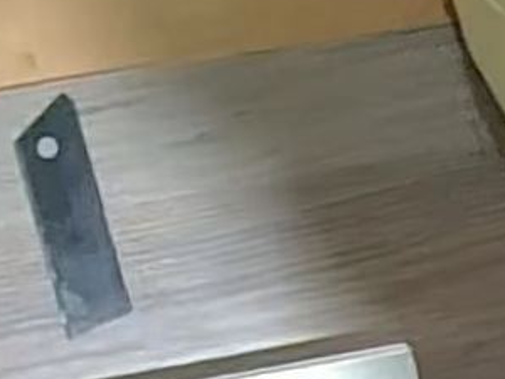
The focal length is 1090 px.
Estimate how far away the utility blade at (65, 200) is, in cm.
28.1
